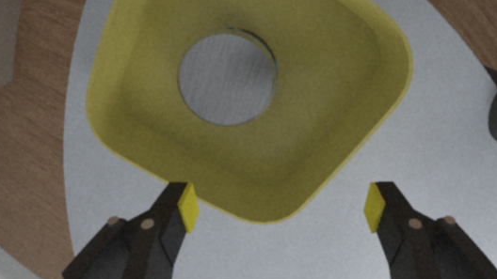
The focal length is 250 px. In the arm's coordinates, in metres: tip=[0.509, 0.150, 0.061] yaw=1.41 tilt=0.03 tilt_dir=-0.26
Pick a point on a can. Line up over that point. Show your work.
Can: at (228, 76)
Spot straight below the gripper: (281, 91)
Offset right in the image ≈ -0.041 m
Offset up in the image ≈ 0.024 m
Image right, in the arm's axes = (cos(yaw), sin(yaw)) = (cos(1.41), sin(1.41)) = (0.160, 0.987)
Image up, in the arm's axes = (-sin(yaw), cos(yaw)) = (-0.987, 0.160)
Move = offset right × image right + offset up × image up = -0.041 × (0.160, 0.987) + 0.024 × (-0.987, 0.160) = (-0.030, -0.037) m
New position = tip + move = (0.509, 0.150) + (-0.030, -0.037) = (0.479, 0.113) m
Length of the move = √((-0.030)² + (-0.037)²) = 0.048 m
Lined up before the move (within 0.02 m)? 0.048 ≥ 0.02, so no
